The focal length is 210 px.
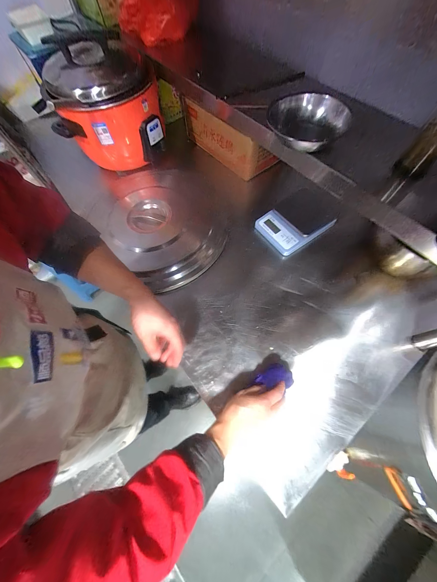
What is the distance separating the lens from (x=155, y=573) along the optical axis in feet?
0.797

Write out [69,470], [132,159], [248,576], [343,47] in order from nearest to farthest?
1. [69,470]
2. [343,47]
3. [132,159]
4. [248,576]

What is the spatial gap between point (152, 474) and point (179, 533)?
7.3 centimetres

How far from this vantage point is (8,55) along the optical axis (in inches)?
36.21

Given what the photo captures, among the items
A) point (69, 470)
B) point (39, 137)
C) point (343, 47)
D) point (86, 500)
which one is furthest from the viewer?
point (39, 137)

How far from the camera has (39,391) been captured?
0.745 ft

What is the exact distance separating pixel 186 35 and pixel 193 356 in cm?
92.3

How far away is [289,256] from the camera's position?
0.678 m

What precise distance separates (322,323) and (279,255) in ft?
0.796

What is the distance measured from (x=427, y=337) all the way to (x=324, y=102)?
0.602 meters

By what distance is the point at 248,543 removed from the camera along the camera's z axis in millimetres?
990

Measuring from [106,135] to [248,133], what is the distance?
458mm

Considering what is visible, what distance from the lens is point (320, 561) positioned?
3.257ft

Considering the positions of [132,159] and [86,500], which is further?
[132,159]

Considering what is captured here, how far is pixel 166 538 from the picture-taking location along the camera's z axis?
0.258 m

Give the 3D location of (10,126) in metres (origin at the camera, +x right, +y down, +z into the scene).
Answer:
(-1.039, -0.822, 1.072)

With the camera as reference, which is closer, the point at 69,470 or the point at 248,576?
the point at 69,470

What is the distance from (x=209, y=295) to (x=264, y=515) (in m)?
1.166

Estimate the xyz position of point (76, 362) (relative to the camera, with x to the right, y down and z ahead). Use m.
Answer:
(-0.197, 0.098, 0.296)

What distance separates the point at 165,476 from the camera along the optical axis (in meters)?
0.309

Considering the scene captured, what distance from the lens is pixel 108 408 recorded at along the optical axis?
0.444 metres

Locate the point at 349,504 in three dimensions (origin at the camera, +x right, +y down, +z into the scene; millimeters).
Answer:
(663, 1081, 1084)

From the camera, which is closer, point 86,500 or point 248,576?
point 86,500
